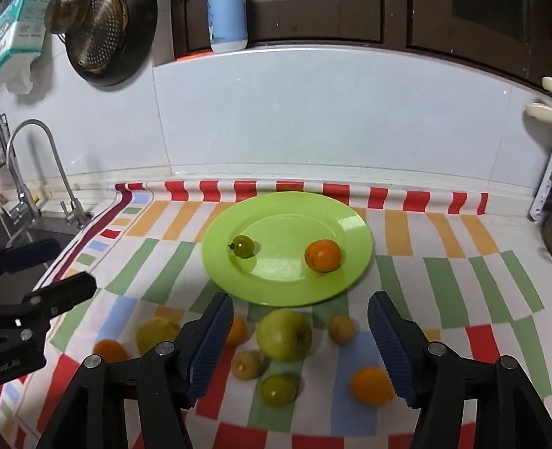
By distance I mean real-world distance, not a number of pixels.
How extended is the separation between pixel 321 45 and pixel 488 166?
13.54 inches

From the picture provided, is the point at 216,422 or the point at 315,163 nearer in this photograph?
the point at 216,422

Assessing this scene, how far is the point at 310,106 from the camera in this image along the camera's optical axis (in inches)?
14.10

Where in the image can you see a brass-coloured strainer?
[92,29]

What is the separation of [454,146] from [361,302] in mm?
294

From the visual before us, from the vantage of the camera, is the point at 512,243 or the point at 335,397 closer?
the point at 335,397

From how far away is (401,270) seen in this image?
0.986 feet

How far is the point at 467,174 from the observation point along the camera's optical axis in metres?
0.361

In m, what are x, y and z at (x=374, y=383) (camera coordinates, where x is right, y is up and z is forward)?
(0.075, -0.126, 0.172)

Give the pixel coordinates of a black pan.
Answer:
(140, 13)

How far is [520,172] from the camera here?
12.87 inches

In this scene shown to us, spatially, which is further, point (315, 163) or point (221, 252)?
point (315, 163)

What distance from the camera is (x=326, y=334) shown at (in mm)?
243

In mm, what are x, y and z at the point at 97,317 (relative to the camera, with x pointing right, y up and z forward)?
(-226, -114, 264)

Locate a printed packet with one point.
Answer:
(17, 31)

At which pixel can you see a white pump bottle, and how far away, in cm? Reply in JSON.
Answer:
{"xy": [226, 1], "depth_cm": 28.0}

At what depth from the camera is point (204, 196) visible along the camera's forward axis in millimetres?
463

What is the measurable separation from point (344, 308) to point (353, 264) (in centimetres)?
5.6

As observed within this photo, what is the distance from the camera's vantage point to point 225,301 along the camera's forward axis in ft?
0.353

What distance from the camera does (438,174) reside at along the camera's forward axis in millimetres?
376

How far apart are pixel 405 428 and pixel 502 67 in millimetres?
557
